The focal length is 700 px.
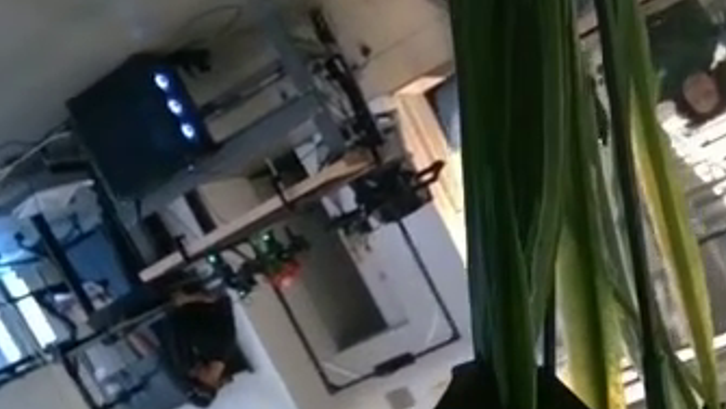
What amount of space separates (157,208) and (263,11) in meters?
1.022

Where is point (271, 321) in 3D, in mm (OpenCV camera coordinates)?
(-546, 723, 4332)

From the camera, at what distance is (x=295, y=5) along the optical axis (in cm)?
342.3

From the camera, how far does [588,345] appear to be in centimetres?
10.8

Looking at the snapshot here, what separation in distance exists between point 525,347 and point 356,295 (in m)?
4.340

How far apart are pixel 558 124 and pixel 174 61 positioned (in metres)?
3.452

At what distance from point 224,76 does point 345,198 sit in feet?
2.999

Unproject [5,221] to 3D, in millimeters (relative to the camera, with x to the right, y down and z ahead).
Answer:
(-2008, 113, 4207)

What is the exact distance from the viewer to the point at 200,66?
3.602 m

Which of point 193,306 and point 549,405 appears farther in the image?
point 193,306

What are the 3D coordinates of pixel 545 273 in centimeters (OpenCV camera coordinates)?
(2.6, 1.0, 9.7)

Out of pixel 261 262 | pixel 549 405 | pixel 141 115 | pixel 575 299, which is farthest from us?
pixel 261 262

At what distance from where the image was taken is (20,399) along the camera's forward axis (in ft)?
15.316

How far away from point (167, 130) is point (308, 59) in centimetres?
70.9

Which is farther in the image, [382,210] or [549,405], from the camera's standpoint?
[382,210]

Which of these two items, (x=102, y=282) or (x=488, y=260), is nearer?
(x=488, y=260)

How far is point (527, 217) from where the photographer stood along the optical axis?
97 mm

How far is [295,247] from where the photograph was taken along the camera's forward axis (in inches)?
152.52

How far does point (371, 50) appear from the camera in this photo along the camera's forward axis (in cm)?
477.0

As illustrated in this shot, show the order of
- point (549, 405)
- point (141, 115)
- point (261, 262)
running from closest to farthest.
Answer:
point (549, 405) → point (141, 115) → point (261, 262)

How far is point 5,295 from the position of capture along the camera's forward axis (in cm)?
478.0

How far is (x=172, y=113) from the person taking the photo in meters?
3.147

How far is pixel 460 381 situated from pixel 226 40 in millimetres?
3513
